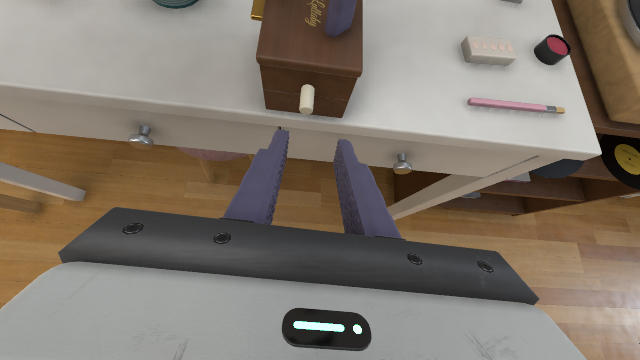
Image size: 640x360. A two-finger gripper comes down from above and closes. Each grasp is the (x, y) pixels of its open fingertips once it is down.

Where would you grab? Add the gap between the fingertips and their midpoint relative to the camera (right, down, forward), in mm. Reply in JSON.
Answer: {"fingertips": [[459, 57], [516, 61]], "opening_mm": 90, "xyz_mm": [237, -169, 346]}

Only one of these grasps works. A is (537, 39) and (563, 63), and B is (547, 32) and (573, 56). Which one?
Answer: A

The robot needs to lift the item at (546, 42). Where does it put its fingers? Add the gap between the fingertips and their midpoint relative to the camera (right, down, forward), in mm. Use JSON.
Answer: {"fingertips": [[533, 38], [565, 67]], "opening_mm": 62, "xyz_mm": [342, -190, 366]}

